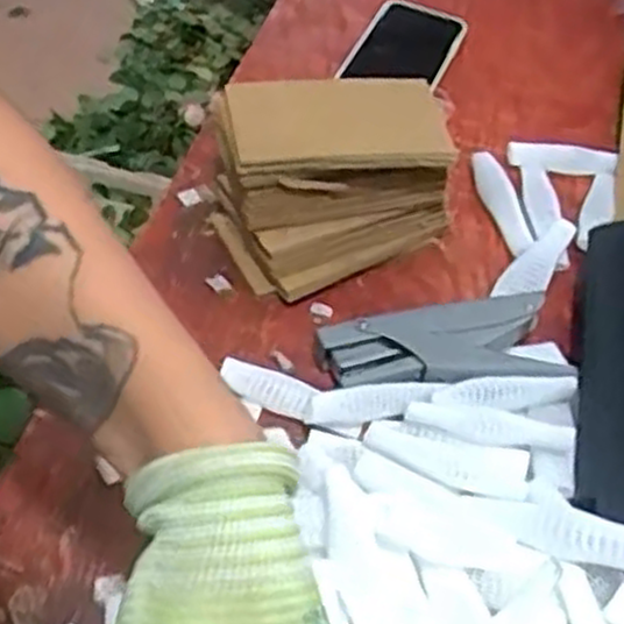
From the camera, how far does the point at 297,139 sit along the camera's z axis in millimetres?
574

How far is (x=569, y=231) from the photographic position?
637 mm

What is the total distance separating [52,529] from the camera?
0.485m

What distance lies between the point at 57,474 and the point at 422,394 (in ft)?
0.698

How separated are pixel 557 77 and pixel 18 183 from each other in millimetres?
607

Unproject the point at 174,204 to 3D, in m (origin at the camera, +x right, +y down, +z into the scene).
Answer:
(-0.102, -0.079, 0.656)

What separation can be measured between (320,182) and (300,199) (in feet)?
0.056

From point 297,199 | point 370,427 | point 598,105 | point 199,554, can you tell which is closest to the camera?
point 199,554

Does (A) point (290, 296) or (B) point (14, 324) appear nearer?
(B) point (14, 324)

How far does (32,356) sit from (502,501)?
0.913 feet

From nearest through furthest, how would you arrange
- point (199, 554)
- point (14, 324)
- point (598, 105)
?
1. point (199, 554)
2. point (14, 324)
3. point (598, 105)

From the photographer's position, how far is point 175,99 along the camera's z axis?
6.207ft

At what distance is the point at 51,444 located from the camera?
1.688 ft

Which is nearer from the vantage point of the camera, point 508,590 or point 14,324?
point 14,324

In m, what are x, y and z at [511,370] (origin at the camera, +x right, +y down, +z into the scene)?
(0.118, 0.035, 0.545)

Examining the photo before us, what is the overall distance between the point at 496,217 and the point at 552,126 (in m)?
0.171

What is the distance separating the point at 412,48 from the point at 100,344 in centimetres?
65.2

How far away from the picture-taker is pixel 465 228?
0.668 metres

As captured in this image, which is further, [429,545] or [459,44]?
[459,44]

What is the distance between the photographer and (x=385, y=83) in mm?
619

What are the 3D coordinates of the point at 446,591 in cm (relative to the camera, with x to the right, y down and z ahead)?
(6.4, 13.3, 44.1)

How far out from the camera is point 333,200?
58.4 cm

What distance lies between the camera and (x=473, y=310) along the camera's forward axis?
57.7cm
